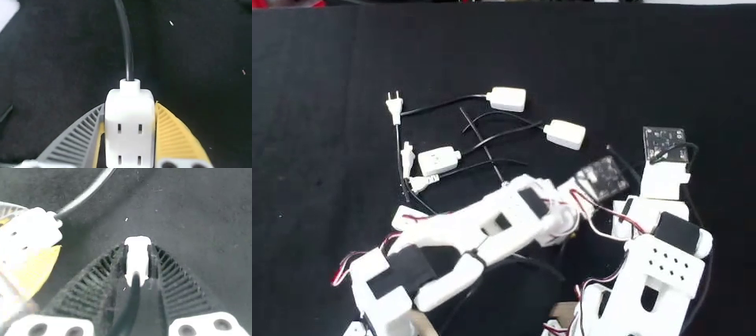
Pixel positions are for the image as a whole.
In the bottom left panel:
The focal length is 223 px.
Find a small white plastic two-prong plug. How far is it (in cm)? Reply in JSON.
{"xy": [137, 261], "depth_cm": 12.2}
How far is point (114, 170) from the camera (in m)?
0.17
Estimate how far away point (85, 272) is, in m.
0.10
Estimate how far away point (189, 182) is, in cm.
17.6
